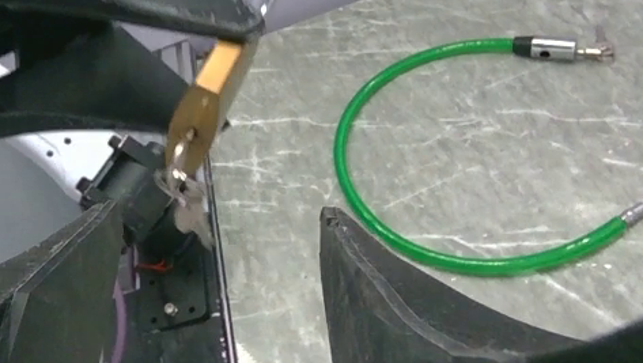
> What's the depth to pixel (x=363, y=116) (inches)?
25.7in
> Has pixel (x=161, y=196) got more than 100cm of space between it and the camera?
nope
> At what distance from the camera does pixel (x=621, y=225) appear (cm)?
52.3cm
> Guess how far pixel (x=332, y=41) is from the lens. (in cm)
72.1cm
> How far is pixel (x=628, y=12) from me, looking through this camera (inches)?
25.3in
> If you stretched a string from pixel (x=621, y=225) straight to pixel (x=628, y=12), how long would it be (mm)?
251mm
